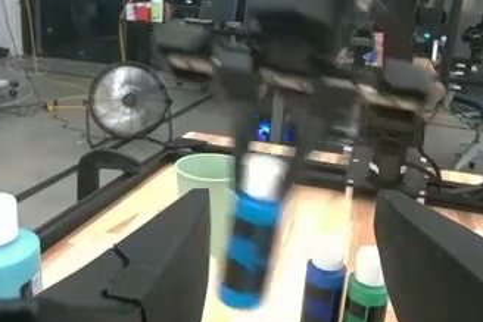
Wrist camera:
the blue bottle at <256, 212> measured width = 26 millimetres.
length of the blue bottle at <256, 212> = 100 millimetres.
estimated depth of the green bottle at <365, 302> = 374 millimetres.
